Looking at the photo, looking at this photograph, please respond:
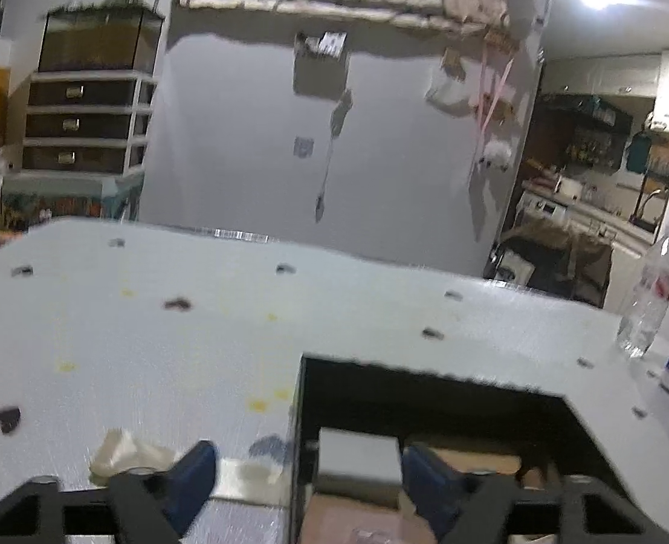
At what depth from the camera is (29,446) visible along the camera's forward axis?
0.226 m

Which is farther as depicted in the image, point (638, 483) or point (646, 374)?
point (646, 374)

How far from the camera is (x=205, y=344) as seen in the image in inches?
15.72

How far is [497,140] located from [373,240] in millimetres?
520

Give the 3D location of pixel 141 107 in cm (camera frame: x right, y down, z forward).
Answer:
(-52.6, -47.8, 112.5)

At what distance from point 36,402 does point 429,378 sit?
28.2cm

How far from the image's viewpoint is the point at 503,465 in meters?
0.273

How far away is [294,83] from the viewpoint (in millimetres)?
1264

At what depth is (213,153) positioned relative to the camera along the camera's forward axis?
4.335 ft

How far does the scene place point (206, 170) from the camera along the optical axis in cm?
133.2

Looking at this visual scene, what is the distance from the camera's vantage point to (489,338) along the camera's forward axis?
0.552 meters

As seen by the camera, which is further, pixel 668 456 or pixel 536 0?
pixel 536 0

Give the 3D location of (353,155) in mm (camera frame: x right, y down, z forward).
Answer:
(61, -360, 1351)

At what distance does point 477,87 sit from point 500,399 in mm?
1240

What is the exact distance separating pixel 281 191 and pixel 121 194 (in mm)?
483

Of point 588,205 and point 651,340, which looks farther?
point 588,205

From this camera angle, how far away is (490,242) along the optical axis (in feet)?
4.773
